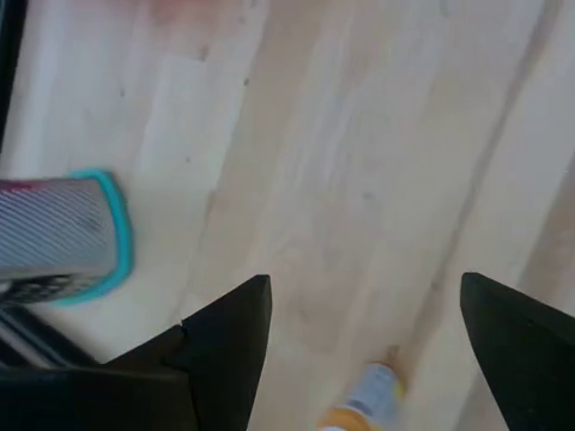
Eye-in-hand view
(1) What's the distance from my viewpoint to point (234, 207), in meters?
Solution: 0.342 meters.
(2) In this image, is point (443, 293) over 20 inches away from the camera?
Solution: Nope.
